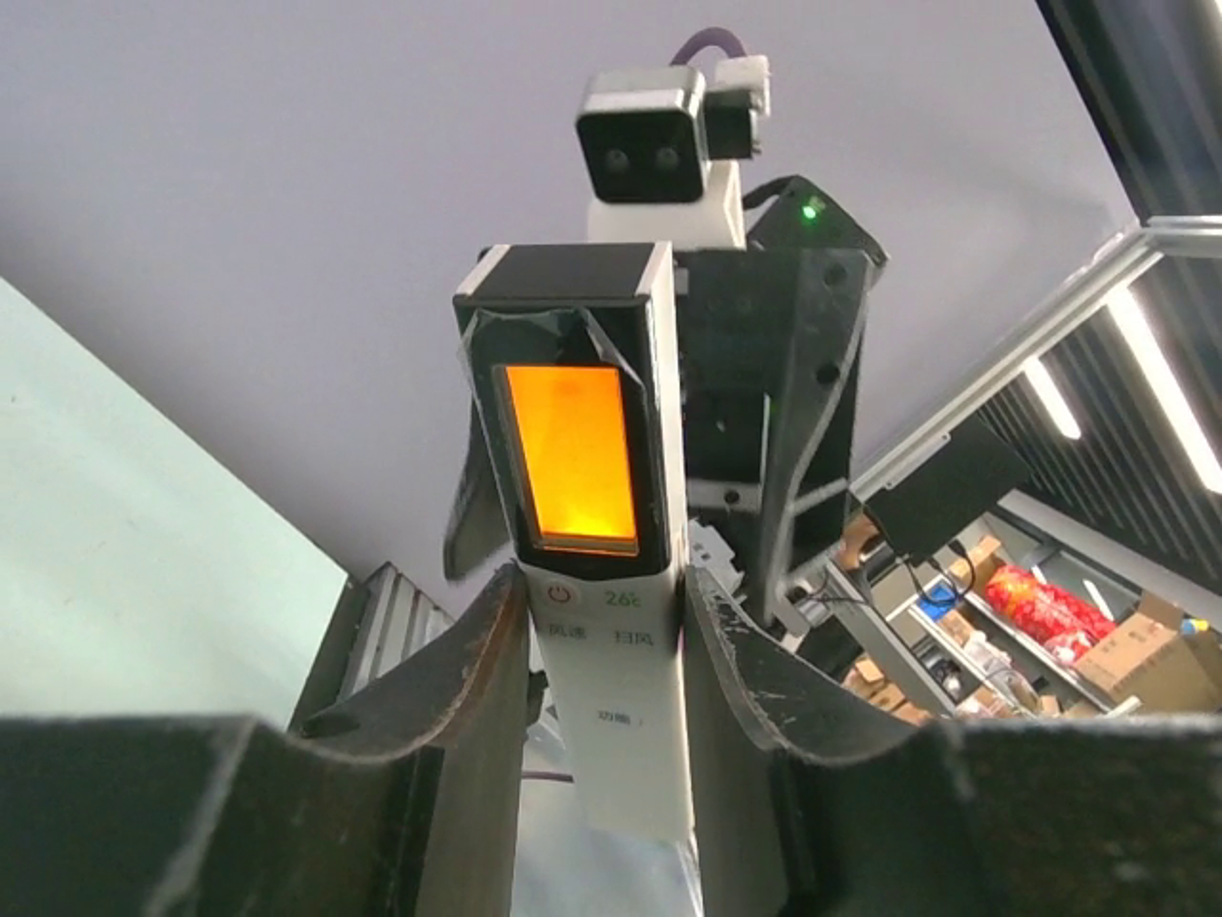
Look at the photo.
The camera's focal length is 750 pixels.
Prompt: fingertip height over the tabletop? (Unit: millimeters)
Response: 322

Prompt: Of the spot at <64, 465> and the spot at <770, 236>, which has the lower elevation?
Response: spot at <64, 465>

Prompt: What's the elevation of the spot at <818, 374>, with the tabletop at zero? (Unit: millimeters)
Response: 394

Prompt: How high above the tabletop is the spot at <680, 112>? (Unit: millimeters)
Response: 416

